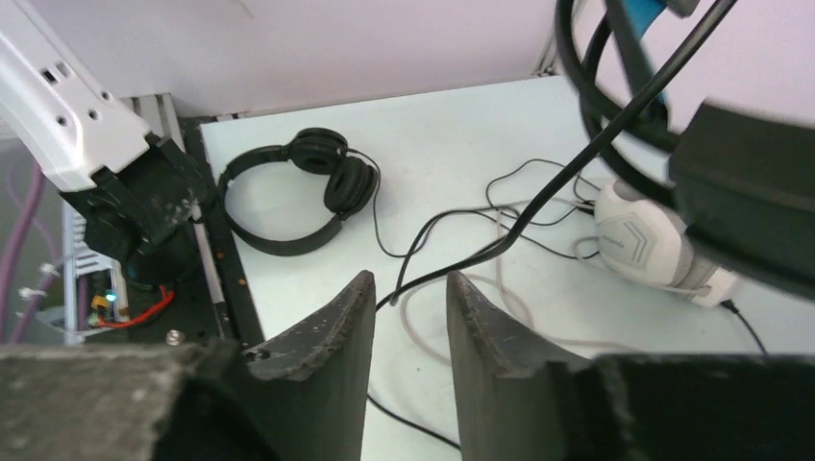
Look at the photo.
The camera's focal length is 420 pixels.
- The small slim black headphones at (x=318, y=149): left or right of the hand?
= left
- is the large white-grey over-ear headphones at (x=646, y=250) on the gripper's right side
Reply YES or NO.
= YES
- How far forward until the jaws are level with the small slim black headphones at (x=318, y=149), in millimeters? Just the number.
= 303
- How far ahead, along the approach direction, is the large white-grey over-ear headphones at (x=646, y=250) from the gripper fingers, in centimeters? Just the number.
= 18.7
